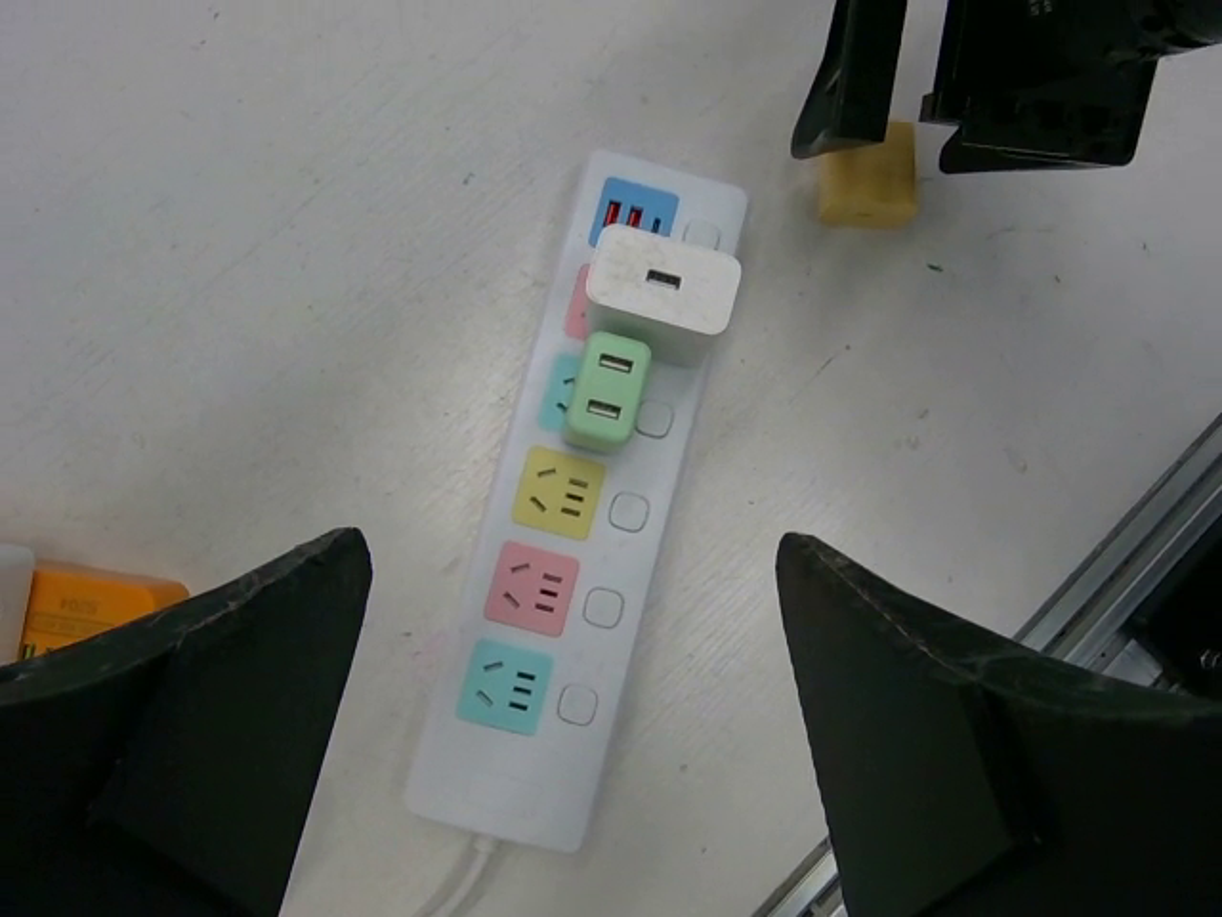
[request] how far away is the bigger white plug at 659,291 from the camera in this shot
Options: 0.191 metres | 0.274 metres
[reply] 0.274 metres
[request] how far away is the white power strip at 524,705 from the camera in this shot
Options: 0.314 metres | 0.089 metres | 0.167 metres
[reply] 0.314 metres
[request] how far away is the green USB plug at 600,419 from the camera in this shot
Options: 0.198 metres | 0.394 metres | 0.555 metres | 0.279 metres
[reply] 0.279 metres
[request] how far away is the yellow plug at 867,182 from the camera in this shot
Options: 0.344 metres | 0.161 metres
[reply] 0.344 metres
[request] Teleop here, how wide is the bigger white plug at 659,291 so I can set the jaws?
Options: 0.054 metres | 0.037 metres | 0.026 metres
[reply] 0.054 metres
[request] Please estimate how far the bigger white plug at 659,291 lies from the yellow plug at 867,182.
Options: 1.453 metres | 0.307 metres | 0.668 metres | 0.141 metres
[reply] 0.141 metres
